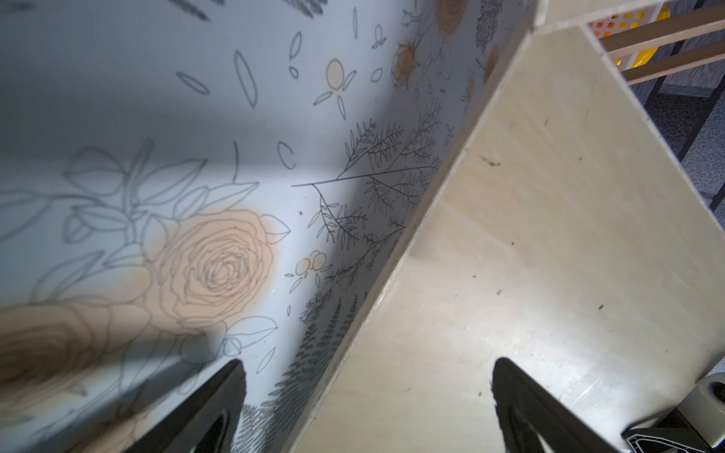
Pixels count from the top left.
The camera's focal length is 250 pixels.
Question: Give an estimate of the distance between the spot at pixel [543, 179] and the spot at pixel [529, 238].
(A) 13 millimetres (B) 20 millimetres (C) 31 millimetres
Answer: C

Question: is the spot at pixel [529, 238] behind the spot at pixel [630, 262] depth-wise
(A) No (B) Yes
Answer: A

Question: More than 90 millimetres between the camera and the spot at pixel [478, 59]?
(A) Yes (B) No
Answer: A

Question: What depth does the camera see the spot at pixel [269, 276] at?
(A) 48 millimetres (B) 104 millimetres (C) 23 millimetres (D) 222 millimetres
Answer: B

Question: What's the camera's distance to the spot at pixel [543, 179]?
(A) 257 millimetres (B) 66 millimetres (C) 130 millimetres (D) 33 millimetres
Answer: C

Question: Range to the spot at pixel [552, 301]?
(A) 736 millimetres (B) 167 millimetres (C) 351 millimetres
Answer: B

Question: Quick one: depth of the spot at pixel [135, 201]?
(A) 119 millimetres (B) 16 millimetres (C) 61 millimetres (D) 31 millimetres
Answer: C

